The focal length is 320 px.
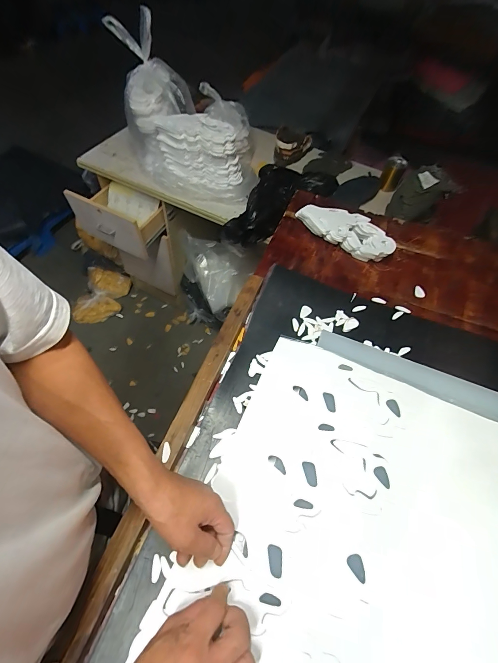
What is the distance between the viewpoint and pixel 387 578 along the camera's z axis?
1.333 ft

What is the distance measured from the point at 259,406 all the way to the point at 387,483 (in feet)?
0.722

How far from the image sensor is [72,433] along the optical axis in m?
0.365

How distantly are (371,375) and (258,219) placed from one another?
0.645 meters

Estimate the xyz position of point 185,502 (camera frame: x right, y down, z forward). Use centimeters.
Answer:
(-7.3, 19.9, 37.3)

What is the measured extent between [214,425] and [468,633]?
0.440 m

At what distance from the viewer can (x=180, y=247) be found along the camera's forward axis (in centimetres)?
135.8

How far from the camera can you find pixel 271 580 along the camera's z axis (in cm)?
39.6

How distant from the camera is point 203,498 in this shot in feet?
1.274

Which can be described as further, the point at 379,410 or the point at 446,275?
the point at 446,275

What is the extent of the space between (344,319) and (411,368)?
0.157 meters

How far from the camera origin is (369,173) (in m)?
1.171

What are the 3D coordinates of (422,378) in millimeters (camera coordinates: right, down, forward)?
(303, 83, 561)

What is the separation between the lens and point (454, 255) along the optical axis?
0.777 metres

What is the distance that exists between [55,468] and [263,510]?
0.888ft

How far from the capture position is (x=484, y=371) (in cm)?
58.8

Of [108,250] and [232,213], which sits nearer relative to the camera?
[232,213]

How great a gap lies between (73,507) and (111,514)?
15.9 cm

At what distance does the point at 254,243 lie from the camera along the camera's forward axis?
96.0 cm

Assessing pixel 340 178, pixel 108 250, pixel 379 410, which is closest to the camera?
pixel 379 410

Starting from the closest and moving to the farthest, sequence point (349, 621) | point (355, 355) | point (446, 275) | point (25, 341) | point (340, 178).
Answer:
point (25, 341), point (349, 621), point (355, 355), point (446, 275), point (340, 178)

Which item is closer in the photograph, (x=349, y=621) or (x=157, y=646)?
(x=157, y=646)

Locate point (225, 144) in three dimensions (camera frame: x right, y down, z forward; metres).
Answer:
(-0.065, -0.521, 0.895)
